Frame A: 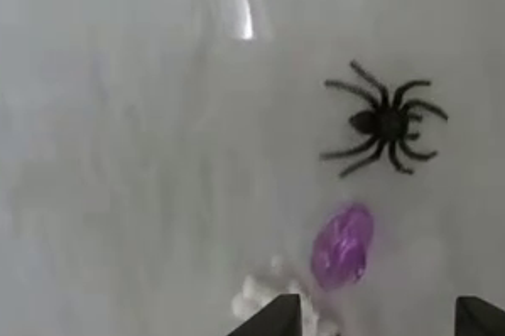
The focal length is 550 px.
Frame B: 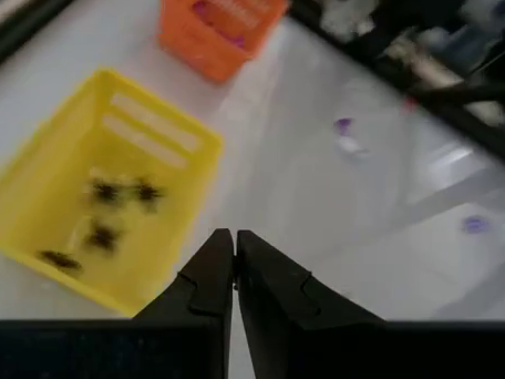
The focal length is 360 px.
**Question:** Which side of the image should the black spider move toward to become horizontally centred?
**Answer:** right

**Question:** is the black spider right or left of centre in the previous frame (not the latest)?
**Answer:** right

